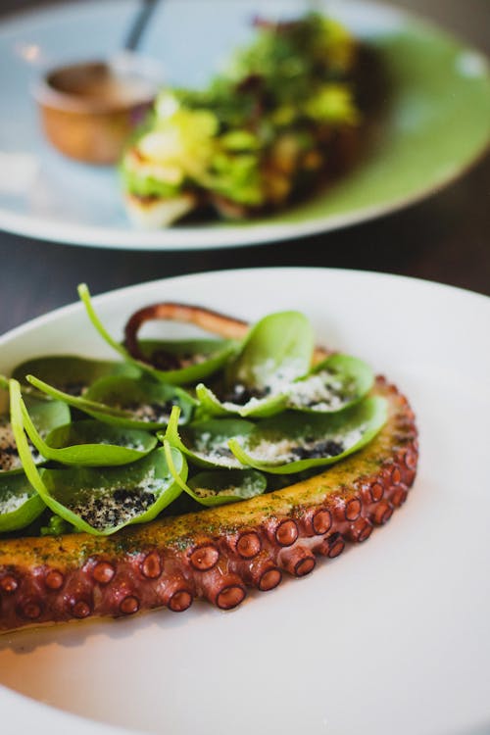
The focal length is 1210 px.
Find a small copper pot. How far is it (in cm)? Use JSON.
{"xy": [92, 109], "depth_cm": 64.1}
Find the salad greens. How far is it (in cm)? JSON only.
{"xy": [250, 124], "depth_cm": 62.7}
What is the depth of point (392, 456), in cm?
42.2
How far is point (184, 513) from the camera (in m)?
0.409
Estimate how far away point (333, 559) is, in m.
0.412
